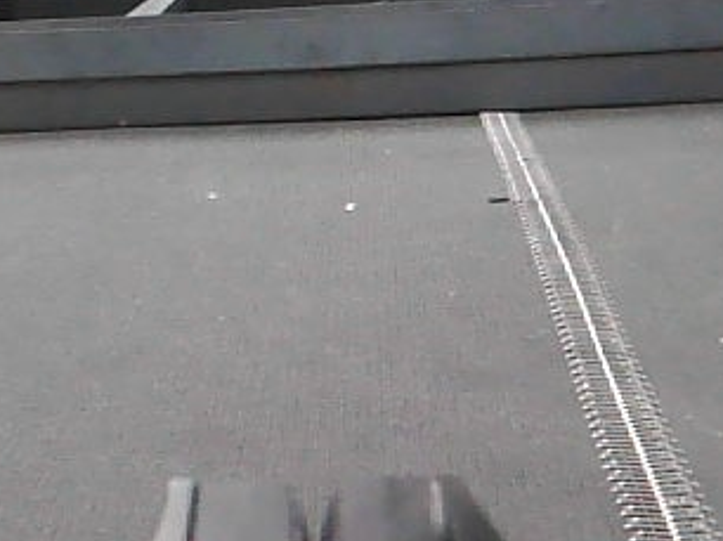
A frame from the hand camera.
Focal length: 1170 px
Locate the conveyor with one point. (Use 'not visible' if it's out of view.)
column 22, row 305

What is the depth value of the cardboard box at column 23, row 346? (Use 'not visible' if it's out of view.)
not visible

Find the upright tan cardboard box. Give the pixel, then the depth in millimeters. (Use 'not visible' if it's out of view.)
not visible

